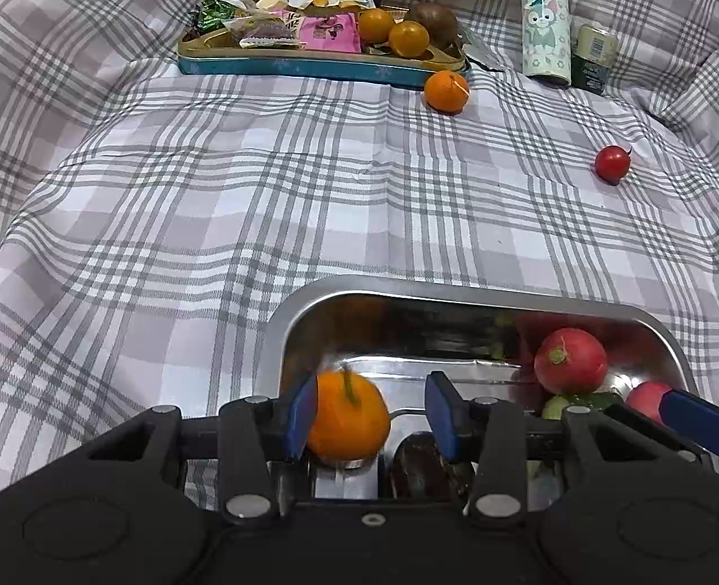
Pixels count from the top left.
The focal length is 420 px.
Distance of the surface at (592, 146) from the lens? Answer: 14.6 in
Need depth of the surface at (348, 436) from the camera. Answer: 6.3 in
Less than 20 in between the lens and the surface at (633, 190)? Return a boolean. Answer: True
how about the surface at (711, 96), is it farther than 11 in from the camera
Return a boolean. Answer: True
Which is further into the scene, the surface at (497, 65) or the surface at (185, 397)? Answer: The surface at (497, 65)
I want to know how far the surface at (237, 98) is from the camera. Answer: 13.3 in
